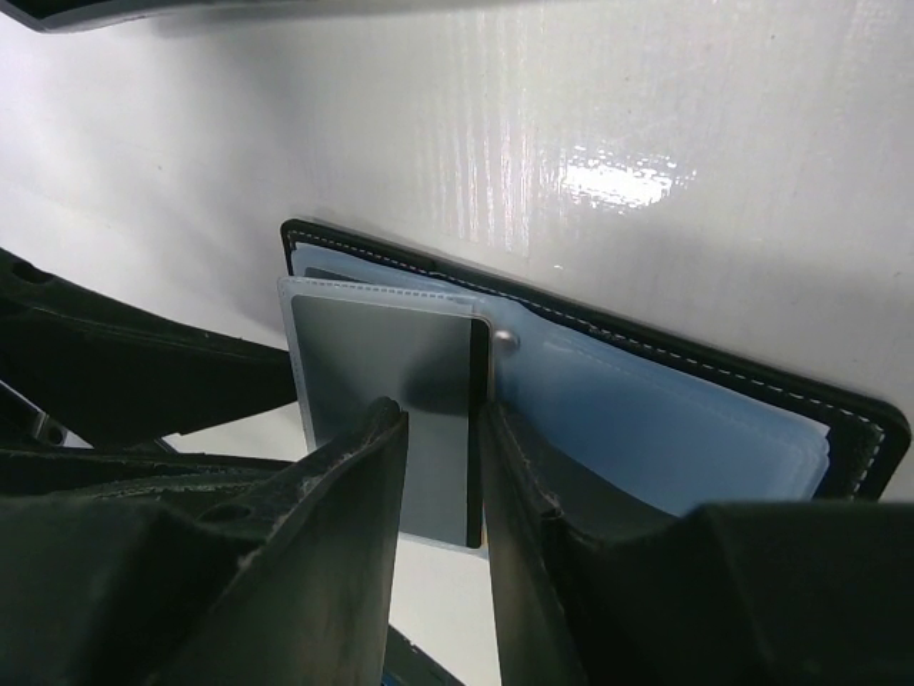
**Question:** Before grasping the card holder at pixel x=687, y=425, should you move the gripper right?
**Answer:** yes

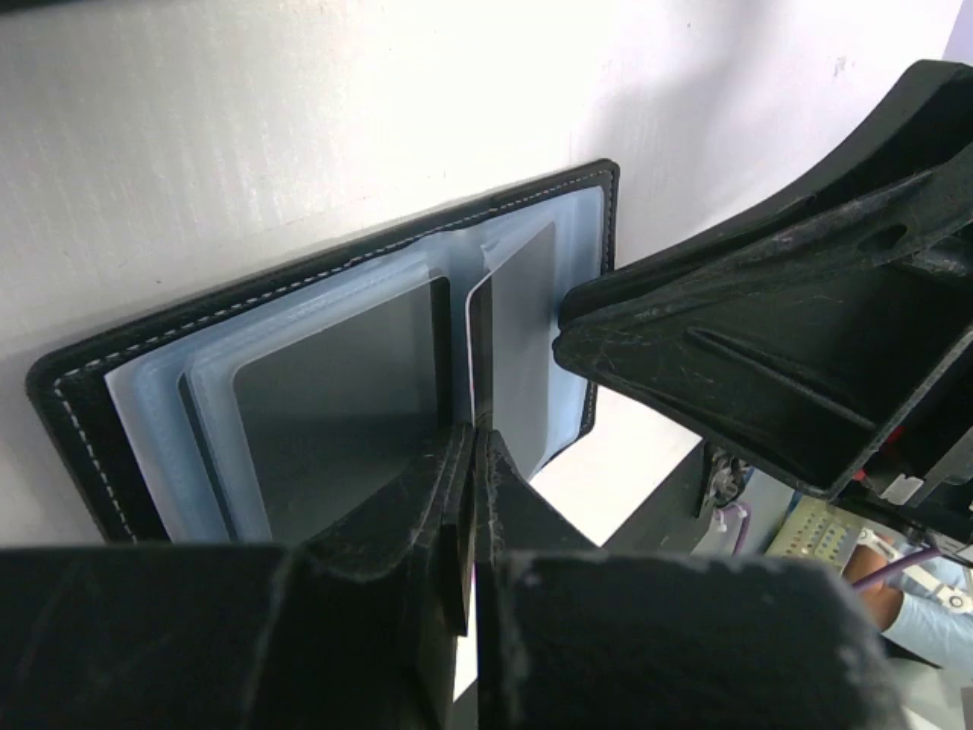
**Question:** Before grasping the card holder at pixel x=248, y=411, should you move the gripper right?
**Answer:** no

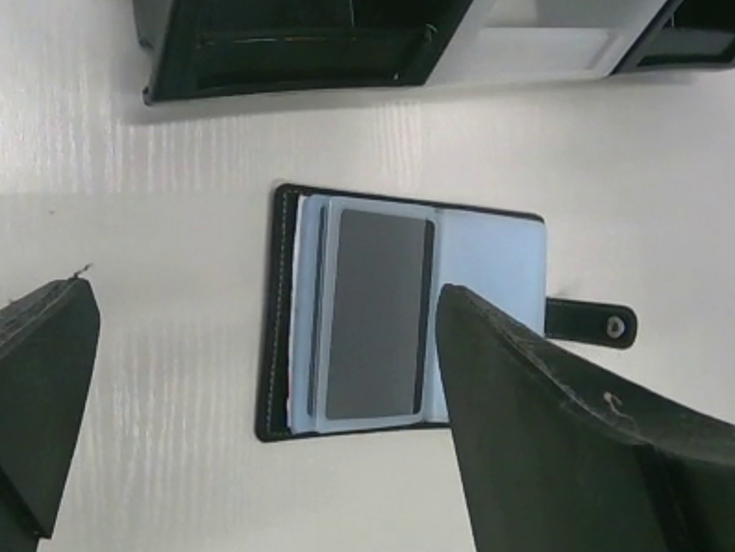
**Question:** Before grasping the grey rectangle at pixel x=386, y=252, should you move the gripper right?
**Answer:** yes

